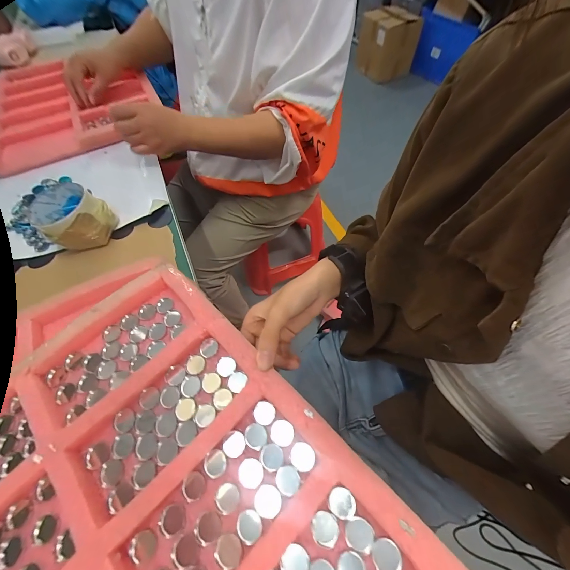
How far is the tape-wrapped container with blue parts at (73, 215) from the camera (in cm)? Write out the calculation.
Edge pixels: (35, 195), (108, 241)
Actual span: about 12.7 cm
Apparent span = sqrt((108 - 35)^2 + (241 - 195)^2) = 86 px
Focal length: about 260 px
Depth = focal length * actual span / apparent span = 260 * 12.7 / 86 = 38.4 cm
